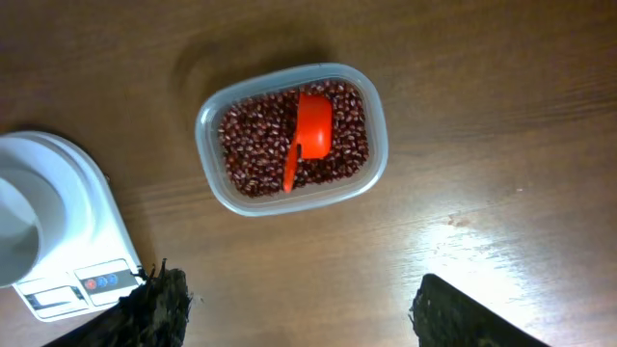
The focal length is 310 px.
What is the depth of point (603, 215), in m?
0.346
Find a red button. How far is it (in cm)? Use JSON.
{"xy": [91, 283], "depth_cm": 36.7}
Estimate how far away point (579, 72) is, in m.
0.315
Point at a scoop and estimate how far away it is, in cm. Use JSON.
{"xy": [313, 128], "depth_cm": 27.0}
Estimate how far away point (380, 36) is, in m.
0.315
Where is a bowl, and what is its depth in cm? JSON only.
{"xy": [315, 196], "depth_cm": 28.2}
